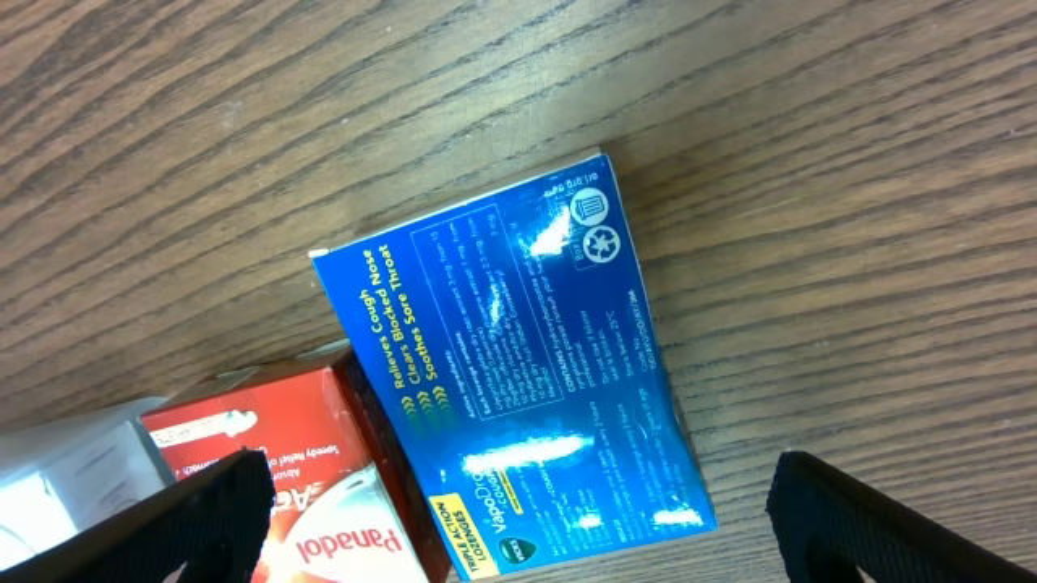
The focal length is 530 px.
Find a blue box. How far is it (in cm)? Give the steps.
Location: (519, 365)
Edges: (395, 429), (655, 342)
Apparent size = √((655 − 395)² + (429 − 342)²) = 274 px
True size ≈ 7.5 cm
Distance from the camera = focal length × true size / apparent size = 530 × 7.5 / 274 = 14.5 cm
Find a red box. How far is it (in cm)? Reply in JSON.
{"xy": [300, 485], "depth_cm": 15.9}
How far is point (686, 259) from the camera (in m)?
0.154
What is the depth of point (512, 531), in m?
0.154
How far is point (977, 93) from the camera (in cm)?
13.2
